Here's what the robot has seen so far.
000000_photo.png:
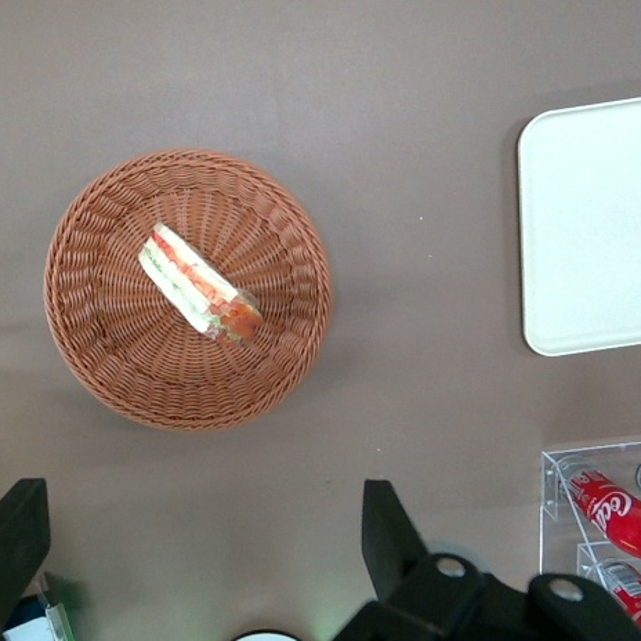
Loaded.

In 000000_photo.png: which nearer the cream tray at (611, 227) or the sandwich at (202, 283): the sandwich
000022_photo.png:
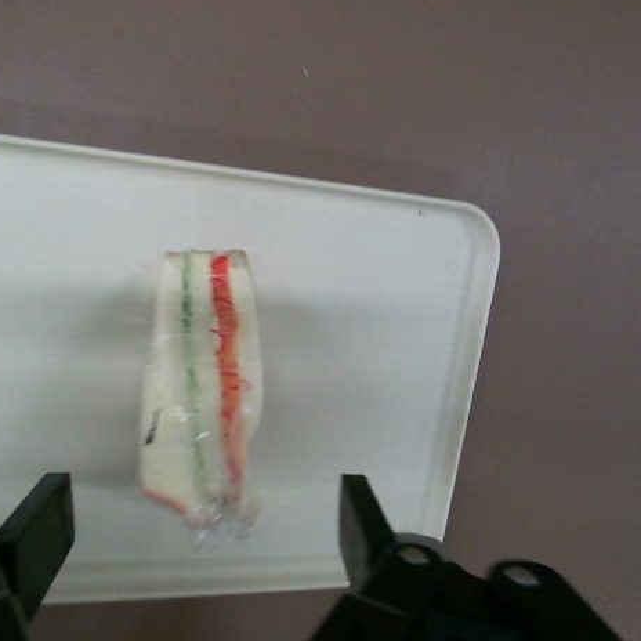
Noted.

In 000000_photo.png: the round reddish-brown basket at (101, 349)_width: 29.3 centimeters
